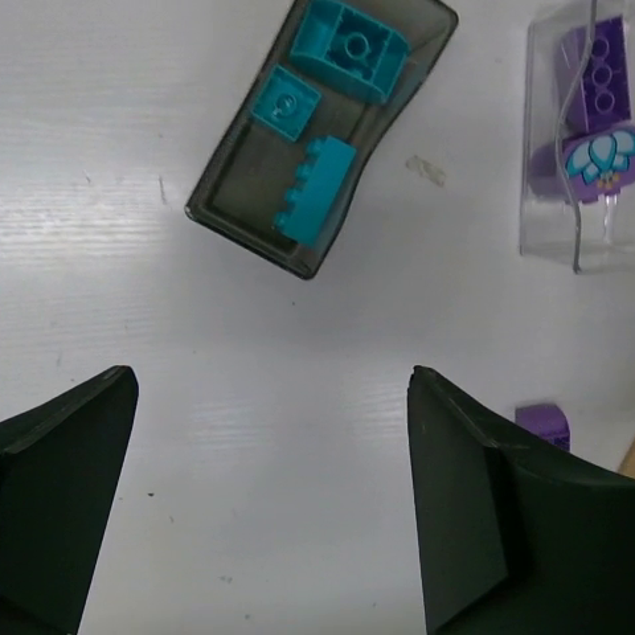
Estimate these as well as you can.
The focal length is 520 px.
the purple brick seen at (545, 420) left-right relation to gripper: right
